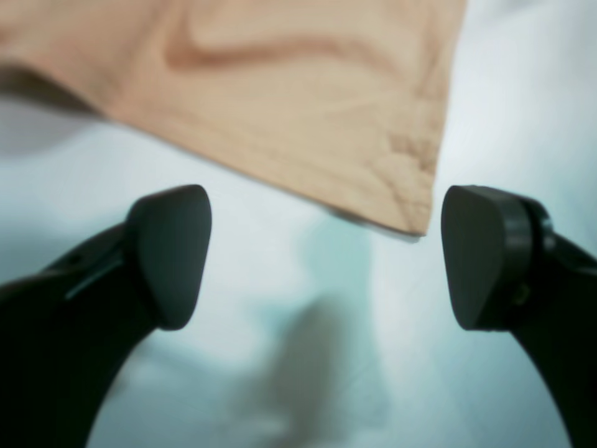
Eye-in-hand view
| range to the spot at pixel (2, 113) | 156 mm. |
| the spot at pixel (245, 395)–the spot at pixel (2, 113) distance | 156 mm. |
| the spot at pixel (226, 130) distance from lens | 159 mm. |
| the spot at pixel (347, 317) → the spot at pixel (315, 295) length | 17 mm. |
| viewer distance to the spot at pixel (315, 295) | 145 mm. |
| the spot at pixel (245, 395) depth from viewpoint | 136 mm. |
